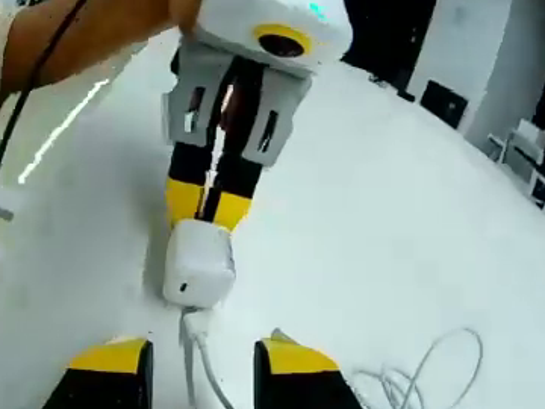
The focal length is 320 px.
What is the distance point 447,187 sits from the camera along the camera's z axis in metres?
0.513

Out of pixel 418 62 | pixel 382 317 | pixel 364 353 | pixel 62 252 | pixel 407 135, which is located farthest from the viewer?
pixel 418 62

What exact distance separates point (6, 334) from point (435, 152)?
31.60 inches

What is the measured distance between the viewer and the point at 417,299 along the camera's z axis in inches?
9.71

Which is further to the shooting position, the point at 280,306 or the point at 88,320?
the point at 280,306

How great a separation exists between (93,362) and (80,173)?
0.191 meters

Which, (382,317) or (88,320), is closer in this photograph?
(88,320)

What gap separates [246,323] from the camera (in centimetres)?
17.7

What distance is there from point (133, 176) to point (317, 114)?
414mm

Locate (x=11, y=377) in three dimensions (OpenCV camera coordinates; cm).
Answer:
(-11.2, 8.4, 9.3)

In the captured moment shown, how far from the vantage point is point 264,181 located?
31.4 centimetres

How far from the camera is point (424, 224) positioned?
14.25 inches

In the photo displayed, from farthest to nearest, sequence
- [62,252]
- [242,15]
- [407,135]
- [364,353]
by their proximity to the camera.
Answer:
[407,135] → [364,353] → [62,252] → [242,15]

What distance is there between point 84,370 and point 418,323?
9.16 inches

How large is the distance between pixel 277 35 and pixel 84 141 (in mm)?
225

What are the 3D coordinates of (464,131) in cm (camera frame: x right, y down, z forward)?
(165.6, -56.4, 230.9)

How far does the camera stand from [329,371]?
0.285 feet

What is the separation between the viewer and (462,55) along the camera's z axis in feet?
7.292

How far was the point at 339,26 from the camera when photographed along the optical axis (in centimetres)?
12.6

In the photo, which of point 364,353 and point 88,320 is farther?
point 364,353

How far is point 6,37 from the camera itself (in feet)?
0.651

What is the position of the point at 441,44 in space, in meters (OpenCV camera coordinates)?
(1.659, -1.396, 2.412)

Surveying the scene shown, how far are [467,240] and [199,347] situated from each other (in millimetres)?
375
